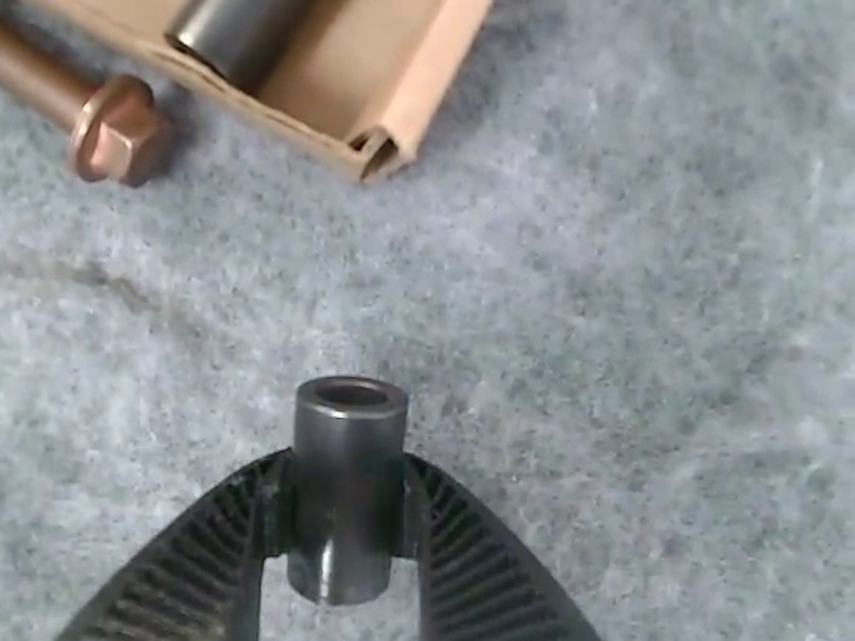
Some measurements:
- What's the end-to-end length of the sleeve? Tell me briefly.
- Maybe 39 mm.
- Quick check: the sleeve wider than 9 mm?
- Yes
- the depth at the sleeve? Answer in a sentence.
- It's 111 mm away.
